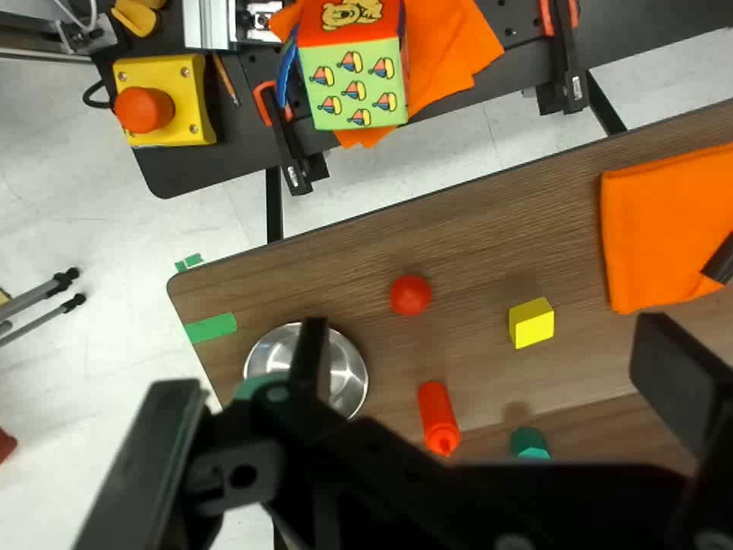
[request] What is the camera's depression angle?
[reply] 69 degrees.
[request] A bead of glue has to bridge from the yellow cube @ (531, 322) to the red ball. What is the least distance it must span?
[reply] 3.3 inches.
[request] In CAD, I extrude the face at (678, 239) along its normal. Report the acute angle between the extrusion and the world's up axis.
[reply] 1 degree.
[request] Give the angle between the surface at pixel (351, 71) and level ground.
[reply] 36 degrees.
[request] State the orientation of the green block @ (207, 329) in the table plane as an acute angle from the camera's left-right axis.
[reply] 17 degrees.
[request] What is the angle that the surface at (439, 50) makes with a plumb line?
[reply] 86 degrees.
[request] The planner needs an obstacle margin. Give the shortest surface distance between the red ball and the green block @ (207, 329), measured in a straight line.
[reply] 7.2 inches.
